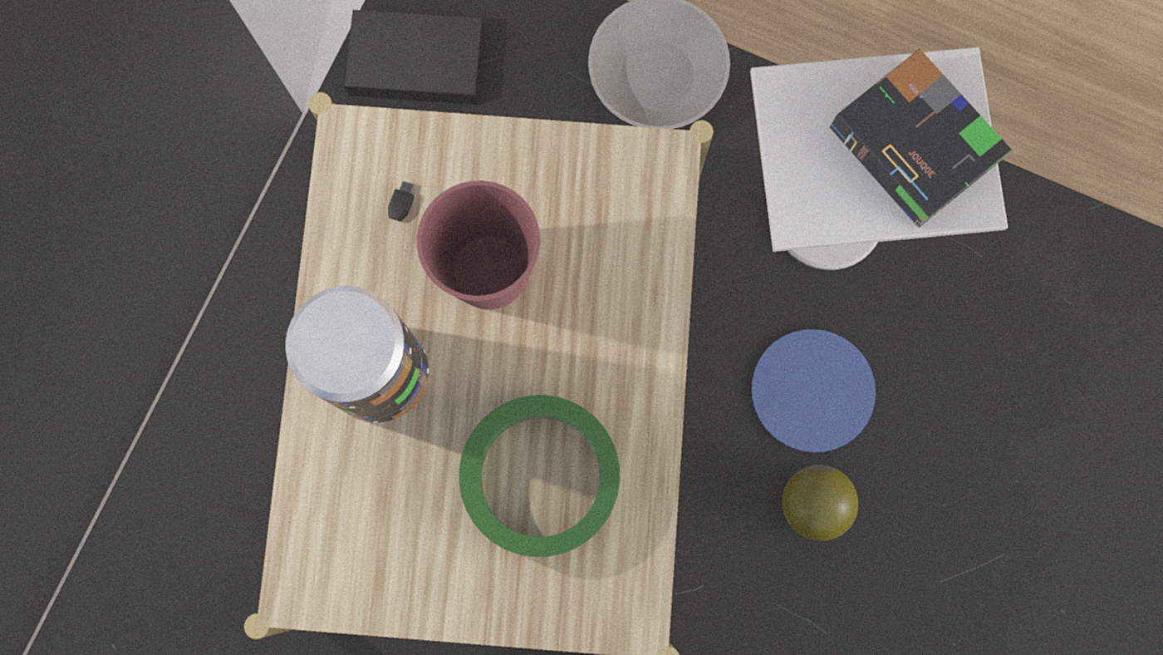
The spot at pixel (48, 509) or the bowl at (659, 63): which one is nearer the camera? -> the bowl at (659, 63)
Estimate the distance from the camera to the ball at (820, 503). (Unit: mm) -> 919 mm
Can you tell if the cup at (479, 243) is more than 1000 mm away from the camera? Write 1 for yes and 0 for no. -> 0
Does the gap between the lens and the spot at pixel (56, 135) exceed 2000 mm? Write 1 for yes and 0 for no. -> 0
